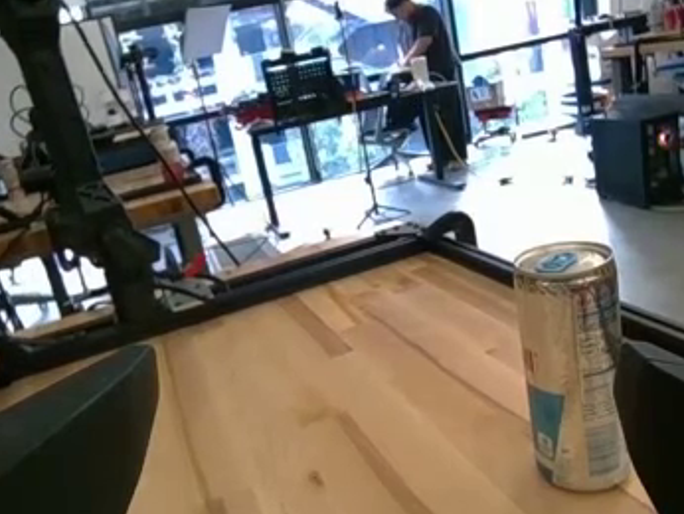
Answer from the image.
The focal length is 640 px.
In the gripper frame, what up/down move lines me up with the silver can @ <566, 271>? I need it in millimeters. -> Go 57 mm down.
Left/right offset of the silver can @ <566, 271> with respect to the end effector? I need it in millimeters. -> About 104 mm to the right.
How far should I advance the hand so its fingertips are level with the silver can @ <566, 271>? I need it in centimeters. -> 20.9 cm from the fingertips.
